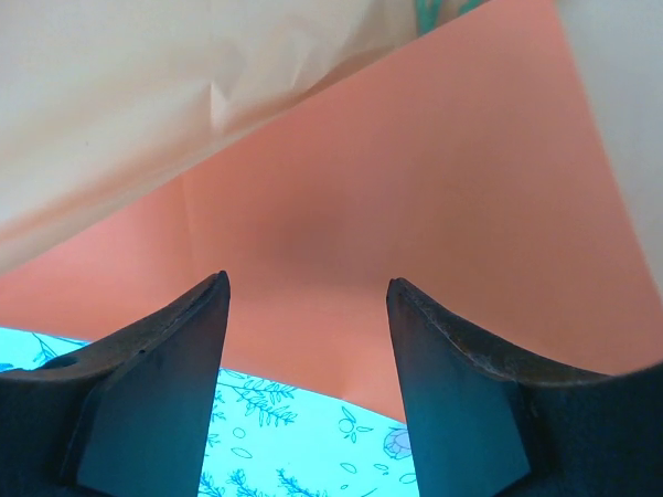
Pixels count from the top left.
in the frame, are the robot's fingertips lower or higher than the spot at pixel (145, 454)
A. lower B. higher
B
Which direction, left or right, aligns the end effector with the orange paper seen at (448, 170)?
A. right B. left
A
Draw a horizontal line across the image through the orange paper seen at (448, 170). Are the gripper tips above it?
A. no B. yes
A
